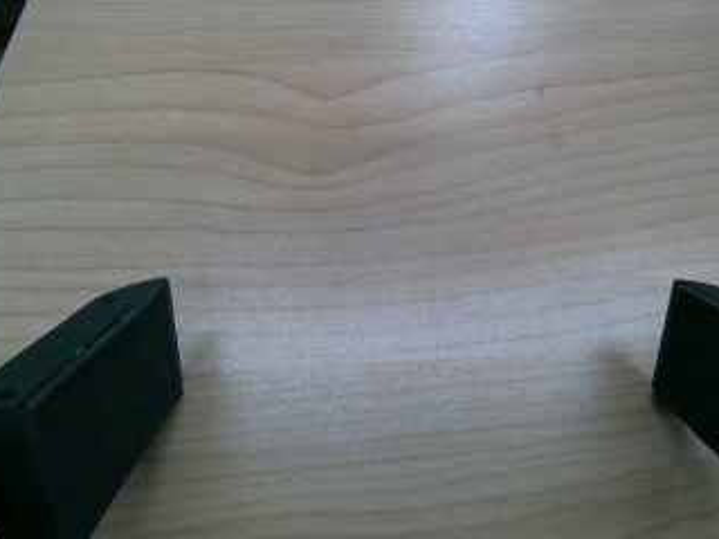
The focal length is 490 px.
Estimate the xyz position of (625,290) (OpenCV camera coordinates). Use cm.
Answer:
(5.8, 0.5, 10.4)

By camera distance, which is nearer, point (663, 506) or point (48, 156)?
point (663, 506)

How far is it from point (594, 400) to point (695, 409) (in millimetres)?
20

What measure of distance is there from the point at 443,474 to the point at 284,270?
0.173 ft

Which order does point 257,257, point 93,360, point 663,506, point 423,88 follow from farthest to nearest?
1. point 423,88
2. point 257,257
3. point 663,506
4. point 93,360

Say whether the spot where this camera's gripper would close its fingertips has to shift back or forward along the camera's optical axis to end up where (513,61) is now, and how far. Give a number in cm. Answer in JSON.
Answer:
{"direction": "forward", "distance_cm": 2.1}

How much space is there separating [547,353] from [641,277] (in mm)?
29

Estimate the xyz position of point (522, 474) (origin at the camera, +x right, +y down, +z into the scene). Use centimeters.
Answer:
(3.0, 3.8, 8.9)

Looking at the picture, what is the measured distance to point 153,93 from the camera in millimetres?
132

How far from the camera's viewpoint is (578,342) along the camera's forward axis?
0.326 ft

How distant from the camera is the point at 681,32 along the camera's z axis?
0.139 meters

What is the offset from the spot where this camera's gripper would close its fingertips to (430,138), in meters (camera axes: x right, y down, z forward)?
(0.005, -0.041, 0.010)

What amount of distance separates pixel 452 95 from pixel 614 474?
97 millimetres

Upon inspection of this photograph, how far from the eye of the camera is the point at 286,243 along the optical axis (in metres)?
0.111

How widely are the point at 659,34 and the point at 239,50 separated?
12.1 cm

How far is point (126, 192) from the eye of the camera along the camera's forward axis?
4.64 inches

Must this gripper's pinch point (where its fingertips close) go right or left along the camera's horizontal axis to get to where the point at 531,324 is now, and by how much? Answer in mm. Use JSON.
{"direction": "right", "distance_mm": 23}

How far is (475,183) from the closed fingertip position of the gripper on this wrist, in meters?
0.032

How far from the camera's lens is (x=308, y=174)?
4.70 inches

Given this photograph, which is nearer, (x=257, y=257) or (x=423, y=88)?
(x=257, y=257)

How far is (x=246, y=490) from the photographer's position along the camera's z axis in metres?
0.089

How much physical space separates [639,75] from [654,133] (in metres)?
0.021

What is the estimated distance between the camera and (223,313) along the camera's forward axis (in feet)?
0.341

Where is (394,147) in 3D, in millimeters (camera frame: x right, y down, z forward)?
(9, -31, 122)

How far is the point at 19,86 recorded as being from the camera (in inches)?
5.26

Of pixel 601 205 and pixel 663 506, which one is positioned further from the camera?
pixel 601 205

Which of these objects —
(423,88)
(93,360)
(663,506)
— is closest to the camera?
(93,360)
